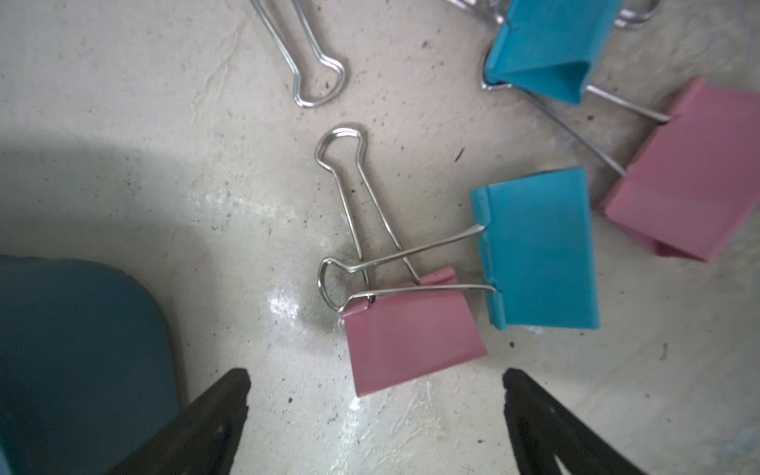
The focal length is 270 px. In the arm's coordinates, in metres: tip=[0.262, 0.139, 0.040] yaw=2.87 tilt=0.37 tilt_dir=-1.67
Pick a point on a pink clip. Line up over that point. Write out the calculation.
Pink clip: pixel (411, 341)
Spot straight below the gripper: (378, 375)
Error right in the picture ≈ 0.012 m
Error up in the picture ≈ 0.010 m
Picture right, in the arm's axes = (cos(yaw), sin(yaw)) = (cos(2.87), sin(2.87)) = (-0.963, 0.268)
Picture up, in the arm's axes = (-sin(yaw), cos(yaw)) = (-0.268, -0.963)
Move = error right * picture right + error up * picture up = 0.012 * (-0.963, 0.268) + 0.010 * (-0.268, -0.963) = (-0.014, -0.006) m
Goal = tip + move = (0.262, 0.139) + (-0.014, -0.006) = (0.248, 0.133) m
Distance to move = sqrt((-0.014)^2 + (-0.006)^2) = 0.015 m
Lined up to begin with (within 0.02 m)? 0.015 < 0.02, so yes
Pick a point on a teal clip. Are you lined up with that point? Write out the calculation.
Teal clip: pixel (538, 251)
Spot straight below the gripper: (378, 375)
Error right in the picture ≈ 0.054 m
Error up in the picture ≈ 0.046 m
Picture right, in the arm's axes = (cos(yaw), sin(yaw)) = (cos(2.87), sin(2.87)) = (-0.963, 0.268)
Picture up, in the arm's axes = (-sin(yaw), cos(yaw)) = (-0.268, -0.963)
Move = error right * picture right + error up * picture up = 0.054 * (-0.963, 0.268) + 0.046 * (-0.268, -0.963) = (-0.064, -0.030) m
Goal = tip + move = (0.262, 0.139) + (-0.064, -0.030) = (0.198, 0.109) m
Distance to move = sqrt((-0.064)^2 + (-0.030)^2) = 0.071 m
Lined up (within 0.02 m)? 0.071 >= 0.02, so no
